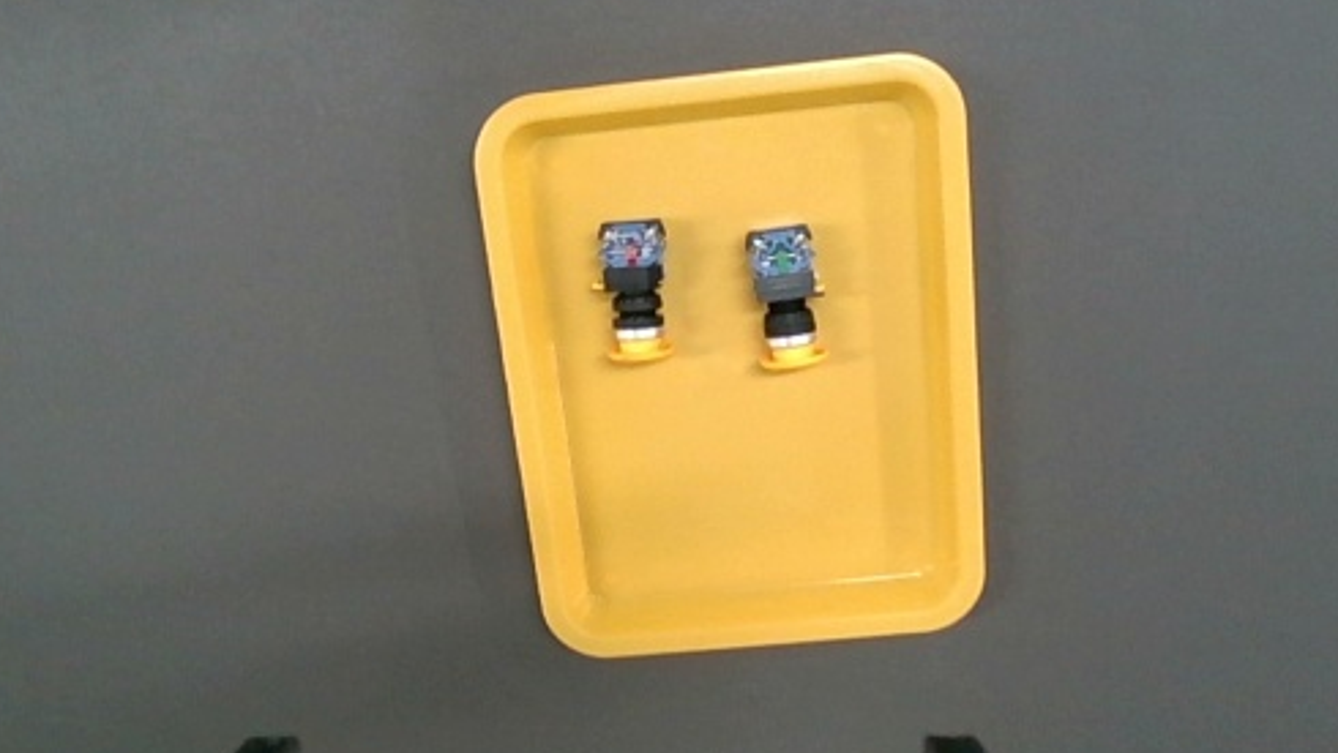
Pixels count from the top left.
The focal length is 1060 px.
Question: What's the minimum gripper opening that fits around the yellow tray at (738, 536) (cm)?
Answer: 26.8 cm.

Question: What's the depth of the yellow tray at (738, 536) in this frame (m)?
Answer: 0.653 m.

